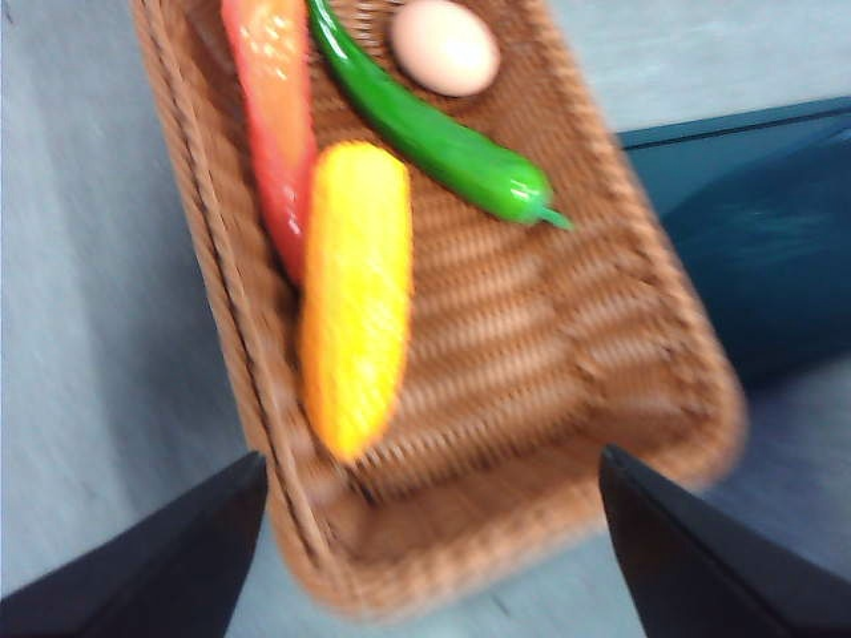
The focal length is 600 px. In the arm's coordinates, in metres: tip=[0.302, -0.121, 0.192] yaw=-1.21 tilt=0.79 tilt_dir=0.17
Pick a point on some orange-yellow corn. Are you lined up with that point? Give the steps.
Orange-yellow corn: at (353, 299)
Spot straight below the gripper: (376, 525)
Gap right in the image ≈ -0.016 m
Gap up in the image ≈ 0.088 m
Image right, in the arm's axes = (cos(yaw), sin(yaw)) = (cos(-1.21), sin(-1.21)) = (0.353, -0.936)
Image up, in the arm's axes = (-sin(yaw), cos(yaw)) = (0.936, 0.353)
Move = gap right × image right + gap up × image up = -0.016 × (0.353, -0.936) + 0.088 × (0.936, 0.353) = (0.077, 0.046) m
Target = tip + move = (0.302, -0.121) + (0.077, 0.046) = (0.379, -0.075) m
Distance to move = √(0.077² + 0.046²) = 0.090 m
Lined up (within 0.02 m)? 0.090 ≥ 0.02, so no
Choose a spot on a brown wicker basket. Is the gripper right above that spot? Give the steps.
Brown wicker basket: at (665, 360)
Spot straight below the gripper: (376, 525)
Gap right in the image ≈ 0.129 m
Gap up in the image ≈ 0.072 m
Image right, in the arm's axes = (cos(yaw), sin(yaw)) = (cos(-1.21), sin(-1.21)) = (0.353, -0.936)
Image up, in the arm's axes = (-sin(yaw), cos(yaw)) = (0.936, 0.353)
Move = gap right × image right + gap up × image up = 0.129 × (0.353, -0.936) + 0.072 × (0.936, 0.353) = (0.113, -0.095) m
Target = tip + move = (0.302, -0.121) + (0.113, -0.095) = (0.415, -0.216) m
Distance to move = √(0.113² + (-0.095)²) = 0.148 m
Lined up (within 0.02 m)? 0.148 ≥ 0.02, so no
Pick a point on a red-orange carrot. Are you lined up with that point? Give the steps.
Red-orange carrot: at (273, 120)
Spot straight below the gripper: (376, 525)
Gap right in the image ≈ -0.057 m
Gap up in the image ≈ 0.178 m
Image right, in the arm's axes = (cos(yaw), sin(yaw)) = (cos(-1.21), sin(-1.21)) = (0.353, -0.936)
Image up, in the arm's axes = (-sin(yaw), cos(yaw)) = (0.936, 0.353)
Move = gap right × image right + gap up × image up = -0.057 × (0.353, -0.936) + 0.178 × (0.936, 0.353) = (0.146, 0.116) m
Target = tip + move = (0.302, -0.121) + (0.146, 0.116) = (0.448, -0.005) m
Distance to move = √(0.146² + 0.116²) = 0.186 m
Lined up (within 0.02 m)? 0.186 ≥ 0.02, so no
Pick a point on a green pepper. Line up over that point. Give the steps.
Green pepper: at (432, 133)
Spot straight below the gripper: (376, 525)
Gap right in the image ≈ 0.021 m
Gap up in the image ≈ 0.192 m
Image right, in the arm's axes = (cos(yaw), sin(yaw)) = (cos(-1.21), sin(-1.21)) = (0.353, -0.936)
Image up, in the arm's axes = (-sin(yaw), cos(yaw)) = (0.936, 0.353)
Move = gap right × image right + gap up × image up = 0.021 × (0.353, -0.936) + 0.192 × (0.936, 0.353) = (0.187, 0.048) m
Target = tip + move = (0.302, -0.121) + (0.187, 0.048) = (0.489, -0.073) m
Distance to move = √(0.187² + 0.048²) = 0.193 m
Lined up before moving (within 0.02 m)? 0.193 ≥ 0.02, so no
